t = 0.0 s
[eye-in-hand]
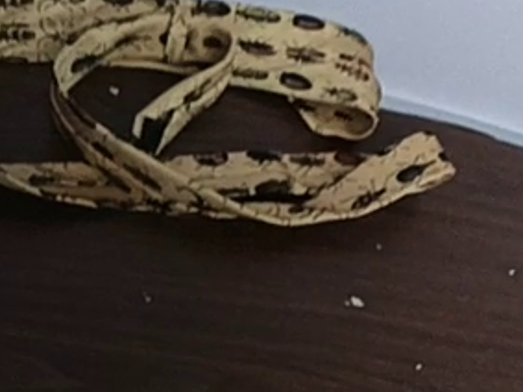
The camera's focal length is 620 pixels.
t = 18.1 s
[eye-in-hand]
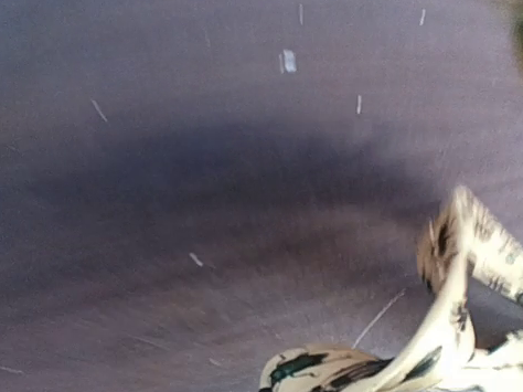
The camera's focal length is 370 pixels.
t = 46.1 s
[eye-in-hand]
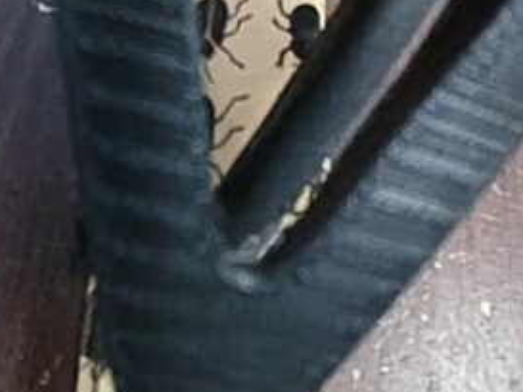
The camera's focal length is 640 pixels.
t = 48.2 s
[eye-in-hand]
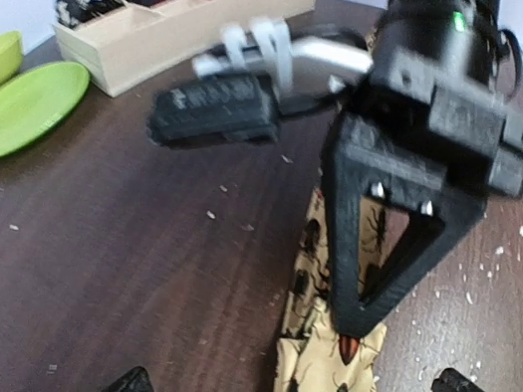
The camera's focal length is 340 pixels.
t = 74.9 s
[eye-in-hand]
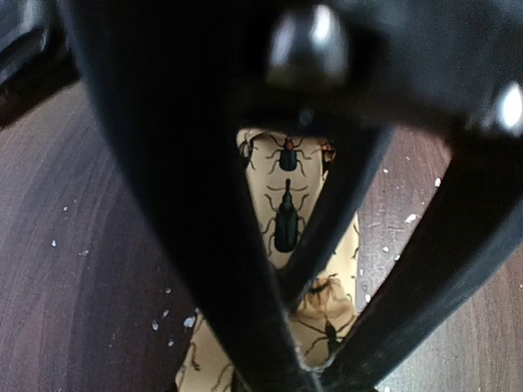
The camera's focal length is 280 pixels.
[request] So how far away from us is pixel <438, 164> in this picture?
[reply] 14.1 centimetres
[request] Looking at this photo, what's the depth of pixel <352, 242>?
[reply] 11.7 centimetres
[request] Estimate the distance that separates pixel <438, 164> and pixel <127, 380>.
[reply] 19.5 centimetres
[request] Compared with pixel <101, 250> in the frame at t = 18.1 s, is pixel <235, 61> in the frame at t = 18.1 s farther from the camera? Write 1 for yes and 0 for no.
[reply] 1
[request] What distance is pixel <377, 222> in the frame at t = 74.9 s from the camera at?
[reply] 12.4 centimetres
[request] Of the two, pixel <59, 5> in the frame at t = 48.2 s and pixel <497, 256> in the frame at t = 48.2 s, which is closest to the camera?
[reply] pixel <497, 256> in the frame at t = 48.2 s
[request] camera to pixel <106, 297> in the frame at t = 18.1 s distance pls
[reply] 19.0 centimetres
